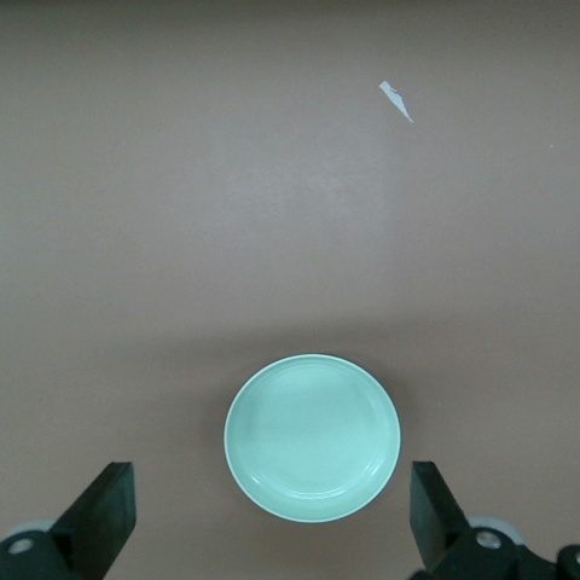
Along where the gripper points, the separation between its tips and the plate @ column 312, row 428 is 0.37 metres.
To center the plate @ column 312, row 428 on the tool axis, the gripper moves 0.02 metres to the right and 0.12 metres down.
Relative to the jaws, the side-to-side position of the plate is 0.02 metres to the right.
